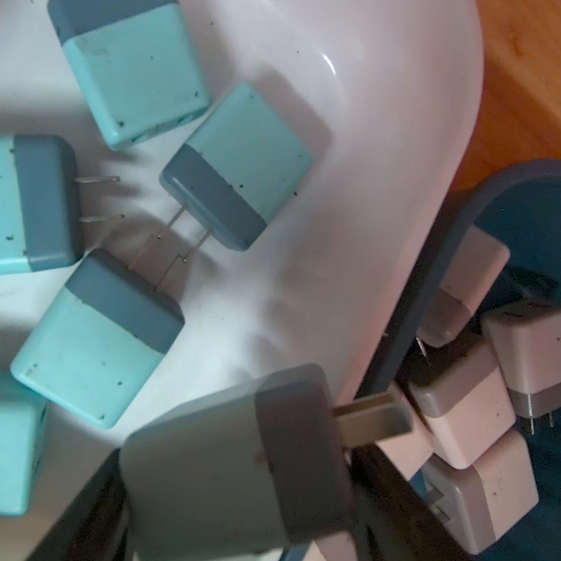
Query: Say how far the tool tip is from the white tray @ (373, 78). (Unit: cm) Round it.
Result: 13 cm
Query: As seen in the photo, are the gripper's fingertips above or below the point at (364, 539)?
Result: above
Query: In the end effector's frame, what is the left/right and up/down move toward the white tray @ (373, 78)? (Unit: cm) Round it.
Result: right by 5 cm / up by 8 cm
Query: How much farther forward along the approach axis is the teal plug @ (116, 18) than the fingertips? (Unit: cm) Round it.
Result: 8 cm
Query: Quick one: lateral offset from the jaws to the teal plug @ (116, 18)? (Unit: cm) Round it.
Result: left by 4 cm
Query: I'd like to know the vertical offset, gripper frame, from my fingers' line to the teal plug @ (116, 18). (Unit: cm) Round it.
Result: up by 9 cm
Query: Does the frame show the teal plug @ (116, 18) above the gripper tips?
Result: yes
